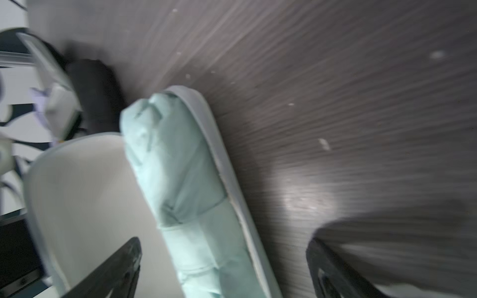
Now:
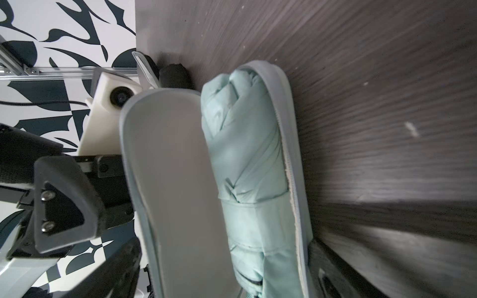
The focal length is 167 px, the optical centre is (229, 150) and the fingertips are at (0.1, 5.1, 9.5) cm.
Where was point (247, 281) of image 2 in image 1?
out of view
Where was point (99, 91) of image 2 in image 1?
out of view
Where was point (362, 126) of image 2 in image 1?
[290, 140]
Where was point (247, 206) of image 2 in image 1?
[191, 224]
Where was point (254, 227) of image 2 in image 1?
[202, 243]
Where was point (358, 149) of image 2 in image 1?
[288, 160]
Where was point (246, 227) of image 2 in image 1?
[194, 246]
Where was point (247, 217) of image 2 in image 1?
[192, 236]
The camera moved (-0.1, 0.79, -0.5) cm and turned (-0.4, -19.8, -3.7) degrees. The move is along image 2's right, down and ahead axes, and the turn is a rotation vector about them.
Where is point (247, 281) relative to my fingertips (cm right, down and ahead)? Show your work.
In image 1: out of view, so can't triangulate
Depth by eye: about 10.0 cm
Right of the camera: about 1.1 cm
Down from the camera: about 7.3 cm
From the fingertips = (right, down, depth) - fingertips = (1.1, 7.3, 10.0) - (0.1, 5.1, 9.5) = (1.0, 2.2, 0.5) cm
Between the fingers? no
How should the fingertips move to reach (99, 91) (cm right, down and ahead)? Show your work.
In image 1: out of view, so can't triangulate
Depth by eye: about 15.0 cm
Right of the camera: about -11.8 cm
Down from the camera: about -4.9 cm
From the fingertips = (right, down, depth) - fingertips = (-11.8, -4.9, 15.0) - (0.1, 5.1, 9.5) = (-11.9, -10.0, 5.5) cm
Between the fingers? no
